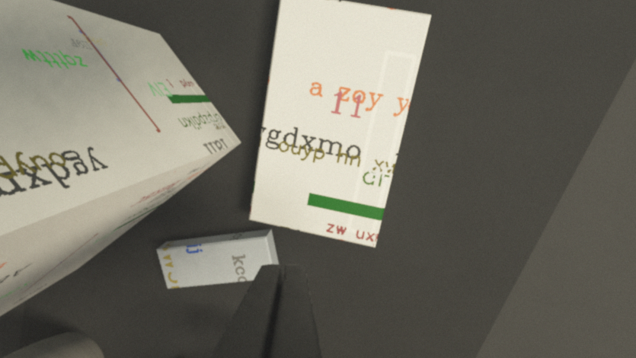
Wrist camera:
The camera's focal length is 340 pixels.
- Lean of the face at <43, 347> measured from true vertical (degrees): 15 degrees
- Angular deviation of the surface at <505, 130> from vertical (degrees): 90 degrees
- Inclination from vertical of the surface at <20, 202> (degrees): 0 degrees
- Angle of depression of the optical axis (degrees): 75 degrees
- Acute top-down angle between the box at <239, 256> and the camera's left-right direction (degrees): 10 degrees
